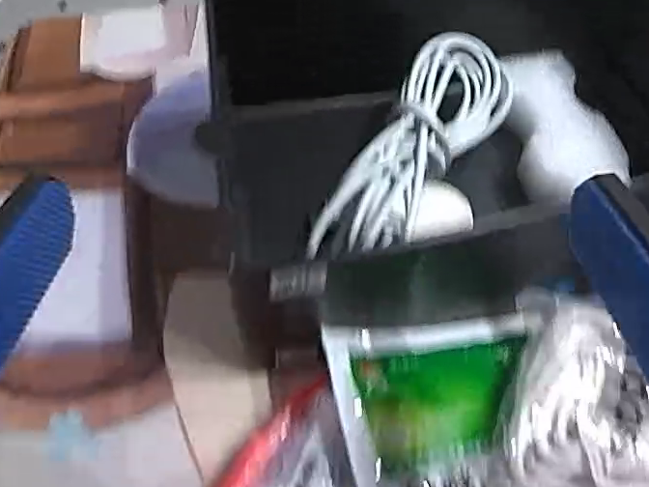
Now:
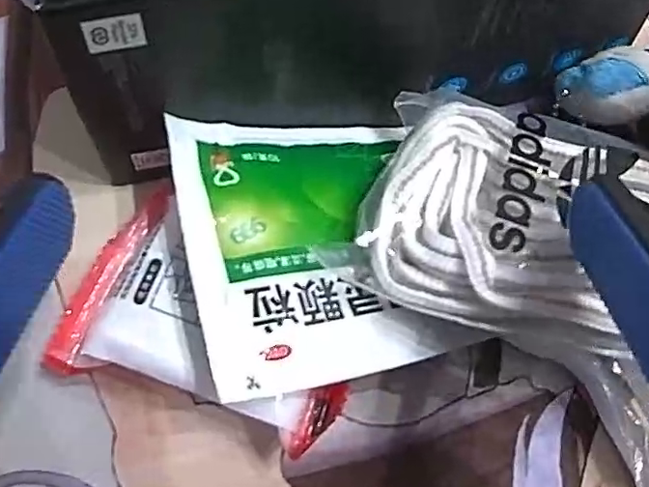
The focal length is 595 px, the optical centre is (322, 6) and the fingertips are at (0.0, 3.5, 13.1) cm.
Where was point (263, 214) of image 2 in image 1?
[408, 417]
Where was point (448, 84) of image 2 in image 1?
[560, 286]
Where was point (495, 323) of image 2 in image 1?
out of view
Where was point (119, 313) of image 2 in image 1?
out of view
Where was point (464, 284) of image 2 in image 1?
[585, 476]
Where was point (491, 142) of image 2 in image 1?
[608, 353]
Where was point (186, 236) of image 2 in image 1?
[347, 442]
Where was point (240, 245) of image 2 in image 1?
[392, 447]
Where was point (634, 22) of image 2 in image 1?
out of view
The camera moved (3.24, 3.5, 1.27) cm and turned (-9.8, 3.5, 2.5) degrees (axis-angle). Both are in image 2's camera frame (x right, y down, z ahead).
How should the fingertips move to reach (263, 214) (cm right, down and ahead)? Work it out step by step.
Same point in image 1: (408, 417)
Lens distortion: too large to triangulate
Depth by eye ≈ 13.1 cm
Right of the camera ≈ -1.4 cm
Down from the camera ≈ 4.8 cm
From the fingertips = (right, down, depth) − fingertips = (-1.4, 4.8, 13.1) − (0.0, 3.5, 13.1) = (-1.4, 1.3, 0.0) cm
If I closed now, would that point be between the fingertips? maybe
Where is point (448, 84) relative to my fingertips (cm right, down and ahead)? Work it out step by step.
Same point in image 1: (560, 286)
Lens distortion: too large to triangulate
Depth by eye ≈ 17.0 cm
Right of the camera = (x − centre x) × depth / focal length = (448 − 322) × 17.0 / 595 = 3.6 cm
Down from the camera = (y − centre y) × depth / focal length = (84 − 6) × 17.0 / 595 = 2.2 cm
From the fingertips = (right, down, depth) − fingertips = (3.6, 2.2, 17.0) − (0.0, 3.5, 13.1) = (3.6, -1.3, 3.9) cm
If I closed now, would that point be between the fingertips? no
